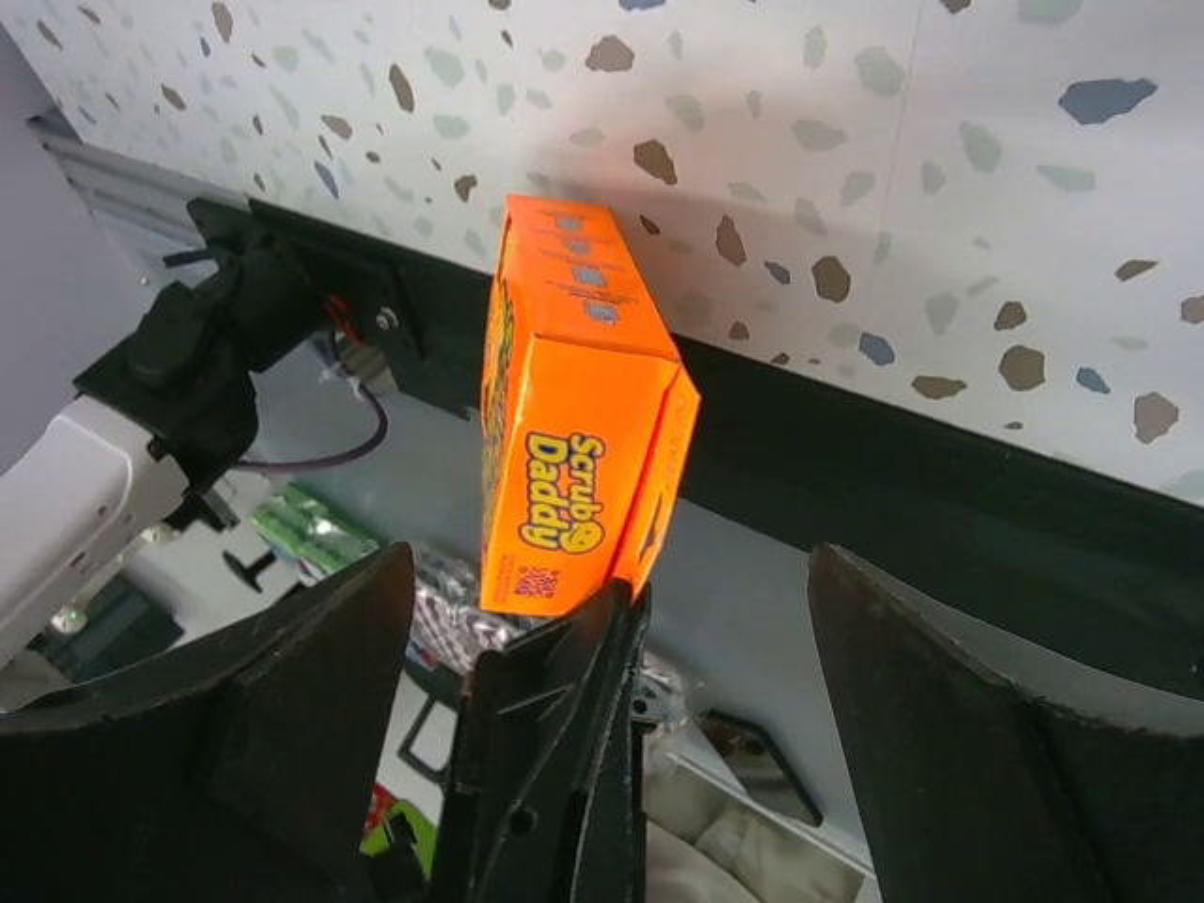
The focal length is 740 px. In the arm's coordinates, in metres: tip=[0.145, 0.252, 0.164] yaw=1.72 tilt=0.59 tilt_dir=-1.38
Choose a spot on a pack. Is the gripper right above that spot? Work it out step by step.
Pack: pixel (565, 433)
Going straight down, the gripper lands at: (891, 194)
Offset right in the picture ≈ -0.039 m
Offset up in the picture ≈ -0.024 m
Picture right, in the arm's axes = (cos(yaw), sin(yaw)) = (cos(1.72), sin(1.72)) = (-0.149, 0.989)
Picture up, in the arm's axes = (-sin(yaw), cos(yaw)) = (-0.989, -0.149)
Move = offset right * picture right + offset up * picture up = -0.039 * (-0.149, 0.989) + (-0.024) * (-0.989, -0.149) = (0.030, -0.035) m
Target = tip + move = (0.145, 0.252) + (0.030, -0.035) = (0.175, 0.217) m
Distance to move = sqrt(0.030^2 + (-0.035)^2) = 0.046 m
Lined up (within 0.02 m)? 0.046 >= 0.02, so no
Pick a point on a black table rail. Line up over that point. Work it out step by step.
Black table rail: pixel (903, 471)
Going straight down, the gripper lands at: (891, 194)
Offset right in the picture ≈ 0.040 m
Offset up in the picture ≈ -0.113 m
Picture right, in the arm's axes = (cos(yaw), sin(yaw)) = (cos(1.72), sin(1.72)) = (-0.149, 0.989)
Picture up, in the arm's axes = (-sin(yaw), cos(yaw)) = (-0.989, -0.149)
Move = offset right * picture right + offset up * picture up = 0.040 * (-0.149, 0.989) + (-0.113) * (-0.989, -0.149) = (0.106, 0.056) m
Target = tip + move = (0.145, 0.252) + (0.106, 0.056) = (0.251, 0.308) m
Distance to move = sqrt(0.106^2 + 0.056^2) = 0.120 m
Lined up before the move (within 0.02 m)? 0.120 >= 0.02, so no
